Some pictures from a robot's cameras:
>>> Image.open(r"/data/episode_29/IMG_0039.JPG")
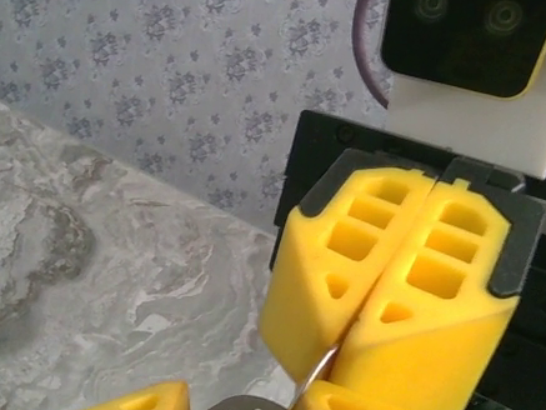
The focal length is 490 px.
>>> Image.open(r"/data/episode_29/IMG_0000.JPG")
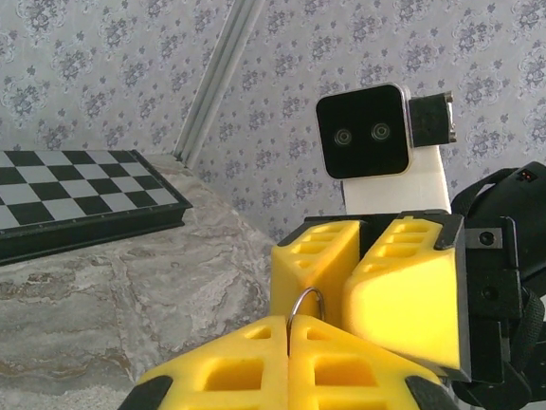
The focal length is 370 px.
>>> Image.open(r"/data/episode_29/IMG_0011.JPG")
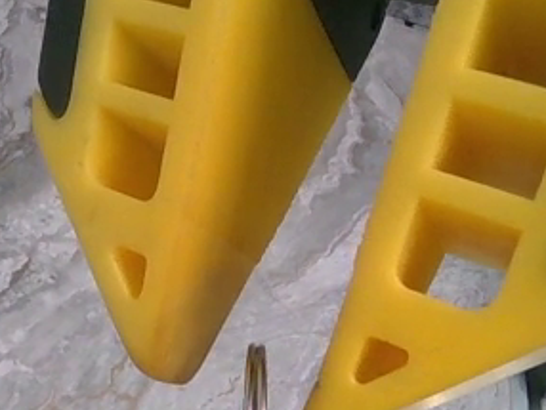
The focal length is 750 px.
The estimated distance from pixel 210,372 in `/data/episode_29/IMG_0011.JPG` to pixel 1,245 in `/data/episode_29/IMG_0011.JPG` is 13.1 centimeters.
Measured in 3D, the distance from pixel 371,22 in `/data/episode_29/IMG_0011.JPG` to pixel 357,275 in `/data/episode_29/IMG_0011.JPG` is 7.1 centimeters.
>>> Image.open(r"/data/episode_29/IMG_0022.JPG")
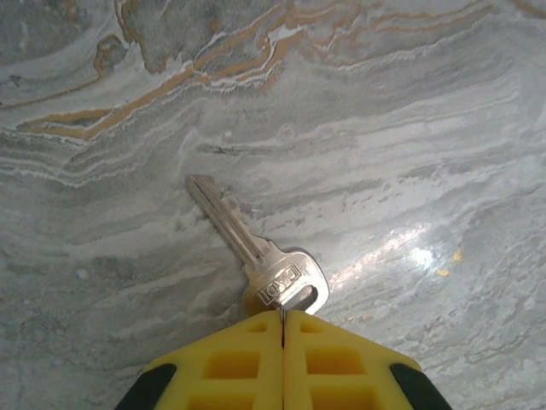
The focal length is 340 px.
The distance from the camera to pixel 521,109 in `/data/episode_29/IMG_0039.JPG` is 13.9 centimeters.
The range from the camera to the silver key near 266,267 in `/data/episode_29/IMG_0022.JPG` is 9.8 centimeters.
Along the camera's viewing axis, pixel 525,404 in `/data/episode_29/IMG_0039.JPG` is 14.8 centimeters out.
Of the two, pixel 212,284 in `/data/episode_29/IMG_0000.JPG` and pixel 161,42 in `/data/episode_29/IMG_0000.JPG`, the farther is pixel 161,42 in `/data/episode_29/IMG_0000.JPG`.
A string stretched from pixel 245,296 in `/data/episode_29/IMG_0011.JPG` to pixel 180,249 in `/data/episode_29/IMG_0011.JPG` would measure 32.2 centimeters.
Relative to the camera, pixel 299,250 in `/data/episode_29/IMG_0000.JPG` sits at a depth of 13.6 centimeters.
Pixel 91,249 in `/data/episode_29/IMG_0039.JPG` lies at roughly 47.8 centimeters from the camera.
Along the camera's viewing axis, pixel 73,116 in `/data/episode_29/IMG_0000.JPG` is 63.7 centimeters out.
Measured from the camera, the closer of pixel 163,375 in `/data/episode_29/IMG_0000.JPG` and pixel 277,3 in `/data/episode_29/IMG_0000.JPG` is pixel 163,375 in `/data/episode_29/IMG_0000.JPG`.
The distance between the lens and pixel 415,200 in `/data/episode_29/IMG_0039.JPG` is 12.2 centimeters.
